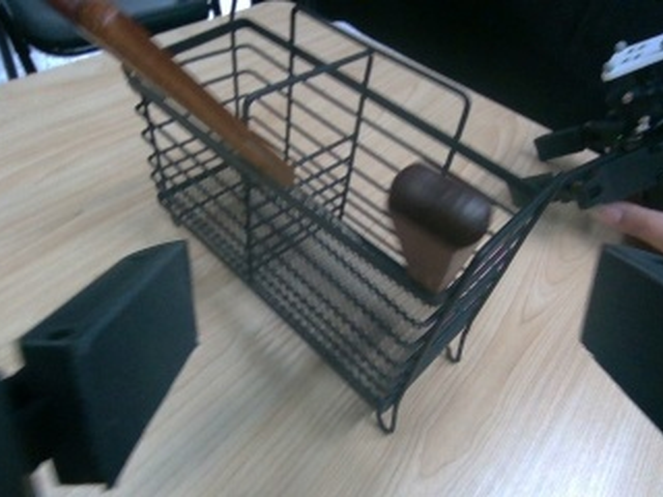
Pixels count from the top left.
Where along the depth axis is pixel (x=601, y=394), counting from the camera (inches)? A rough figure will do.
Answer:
The distance from the camera to pixel (x=601, y=394) is 11 inches.
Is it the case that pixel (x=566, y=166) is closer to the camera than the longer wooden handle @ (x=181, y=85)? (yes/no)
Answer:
No.
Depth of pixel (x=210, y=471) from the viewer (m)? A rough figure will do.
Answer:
Looking through the camera, pixel (x=210, y=471) is about 0.22 meters away.
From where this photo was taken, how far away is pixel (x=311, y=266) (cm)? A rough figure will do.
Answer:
Seen from the camera, pixel (x=311, y=266) lies at a depth of 31 centimeters.
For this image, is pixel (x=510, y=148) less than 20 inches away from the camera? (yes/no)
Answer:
Yes.
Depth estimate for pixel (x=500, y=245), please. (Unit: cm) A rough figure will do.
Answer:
From the lens, pixel (x=500, y=245) is about 15 centimeters away.
